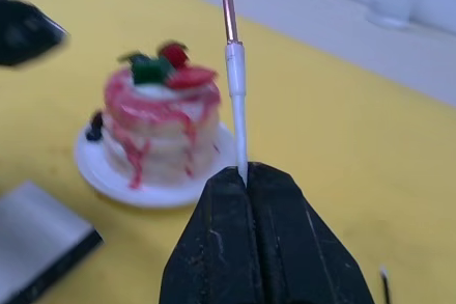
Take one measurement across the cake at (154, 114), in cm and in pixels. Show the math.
Real size ≈ 8.4 cm
Opposite edges: (154, 57), (154, 184)
Size in the image = 184 - 57 = 127 px
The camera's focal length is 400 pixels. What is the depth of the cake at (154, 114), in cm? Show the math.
Distance from the camera = focal length * real size / size in the image = 400 * 8.4 / 127 = 26.5 cm
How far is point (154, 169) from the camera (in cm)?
26.8
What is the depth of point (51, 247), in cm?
23.9
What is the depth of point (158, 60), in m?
0.26
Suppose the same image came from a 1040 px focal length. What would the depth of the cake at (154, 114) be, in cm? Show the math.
Distance from the camera = focal length * real size / size in the image = 1040 * 8.4 / 127 = 68.8 cm
